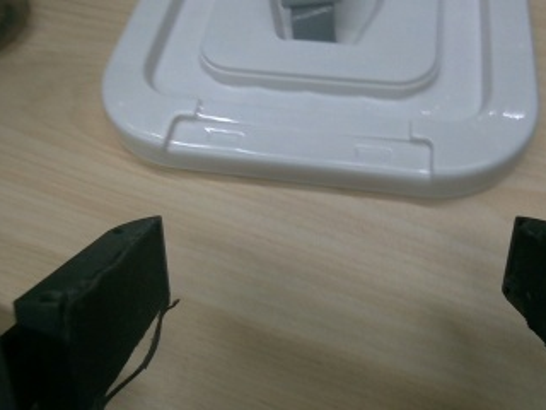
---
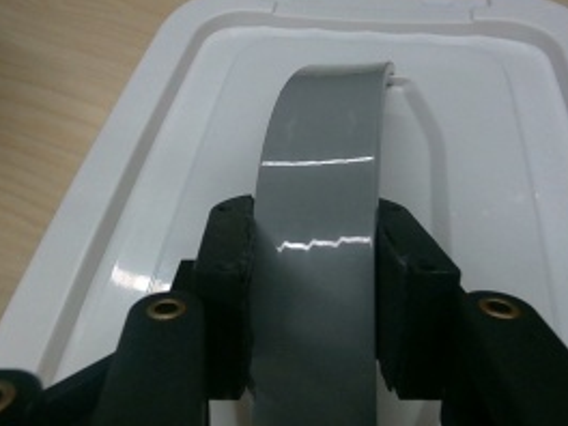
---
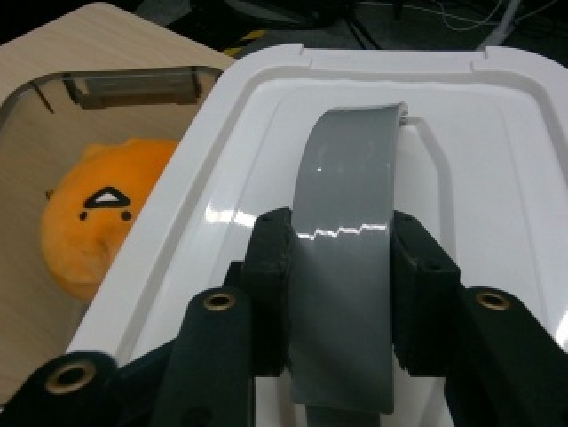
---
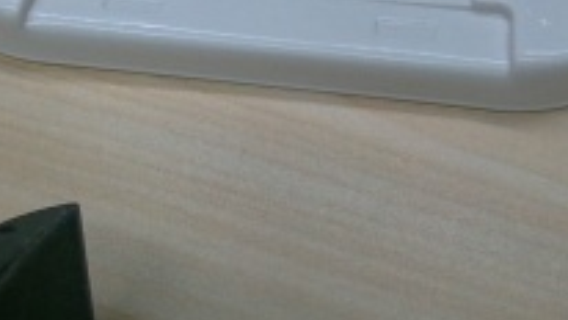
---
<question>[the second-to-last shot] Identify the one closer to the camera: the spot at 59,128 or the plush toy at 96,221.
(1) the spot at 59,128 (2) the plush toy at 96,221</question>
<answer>2</answer>
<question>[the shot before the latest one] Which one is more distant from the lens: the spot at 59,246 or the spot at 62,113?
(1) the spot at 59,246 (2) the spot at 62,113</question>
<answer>2</answer>
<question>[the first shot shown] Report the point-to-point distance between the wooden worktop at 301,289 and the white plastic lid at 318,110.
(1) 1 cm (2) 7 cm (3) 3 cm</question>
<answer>2</answer>
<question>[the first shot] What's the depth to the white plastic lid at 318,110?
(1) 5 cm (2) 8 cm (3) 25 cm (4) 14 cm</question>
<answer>4</answer>
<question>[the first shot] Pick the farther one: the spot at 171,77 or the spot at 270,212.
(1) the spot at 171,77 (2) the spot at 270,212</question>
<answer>1</answer>
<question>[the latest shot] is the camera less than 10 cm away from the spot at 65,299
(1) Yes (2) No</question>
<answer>1</answer>
